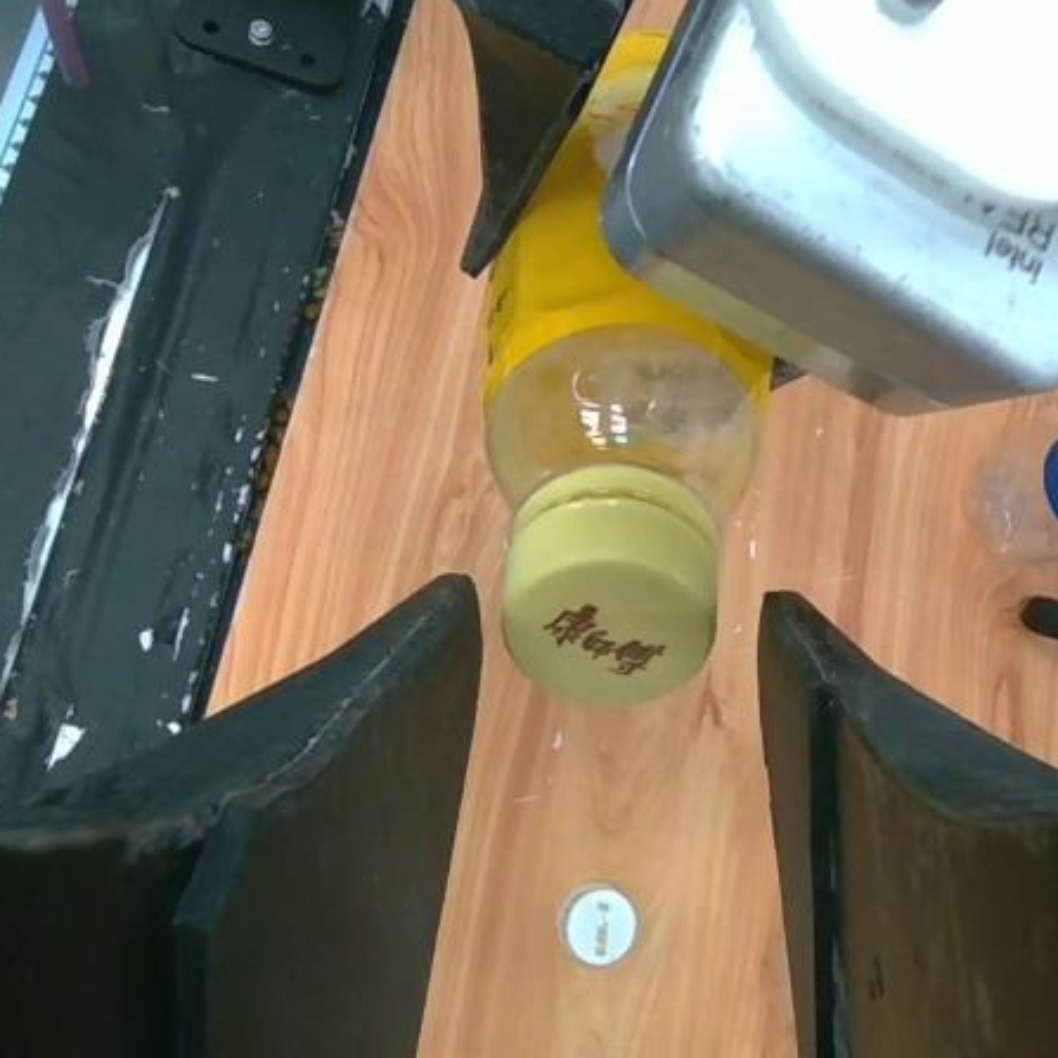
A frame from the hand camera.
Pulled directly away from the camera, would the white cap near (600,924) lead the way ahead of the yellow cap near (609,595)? Yes.
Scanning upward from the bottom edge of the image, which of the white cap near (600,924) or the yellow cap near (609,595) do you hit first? The white cap.
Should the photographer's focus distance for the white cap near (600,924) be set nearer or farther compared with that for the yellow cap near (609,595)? Farther.
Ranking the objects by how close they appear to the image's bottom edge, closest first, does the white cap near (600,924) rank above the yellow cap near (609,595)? Yes.
